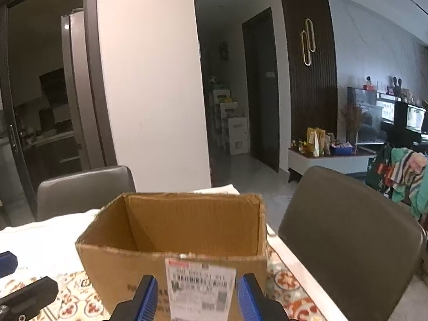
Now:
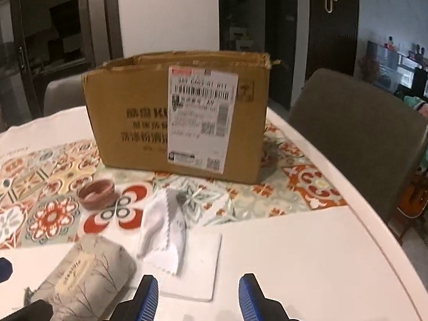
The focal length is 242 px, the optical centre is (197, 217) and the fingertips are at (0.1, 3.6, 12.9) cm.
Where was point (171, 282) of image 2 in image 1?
out of view
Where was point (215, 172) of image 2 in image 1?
out of view
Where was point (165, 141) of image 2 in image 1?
[167, 311]
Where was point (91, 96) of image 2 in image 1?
[88, 267]
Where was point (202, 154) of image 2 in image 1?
out of view
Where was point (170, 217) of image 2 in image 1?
out of view
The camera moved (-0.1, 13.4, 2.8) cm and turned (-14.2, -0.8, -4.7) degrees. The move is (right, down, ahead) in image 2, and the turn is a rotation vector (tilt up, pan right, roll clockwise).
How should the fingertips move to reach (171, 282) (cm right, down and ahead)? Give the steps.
Same point in image 1: out of view, so can't triangulate
Estimated depth ≈ 20.0 cm
Right of the camera = (x - centre x) * depth / focal length = (171 - 197) * 20.0 / 242 = -2.1 cm
Down from the camera = (y - centre y) * depth / focal length = (282 - 217) * 20.0 / 242 = 5.4 cm
From the fingertips = (right, down, depth) - fingertips = (-2.1, 5.4, 20.0) - (0.1, 3.6, 12.9) = (-2.2, 1.8, 7.1) cm
Would closing now pinch that exact spot? no
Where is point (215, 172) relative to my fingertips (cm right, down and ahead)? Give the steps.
Same point in image 1: out of view, so can't triangulate
Estimated depth ≈ 29.6 cm
Right of the camera = (x - centre x) * depth / focal length = (215 - 197) * 29.6 / 242 = 2.2 cm
Down from the camera = (y - centre y) * depth / focal length = (172 - 217) * 29.6 / 242 = -5.5 cm
From the fingertips = (right, down, depth) - fingertips = (2.2, -5.5, 29.6) - (0.1, 3.6, 12.9) = (2.1, -9.1, 16.7) cm
Would closing now pinch that exact spot? no
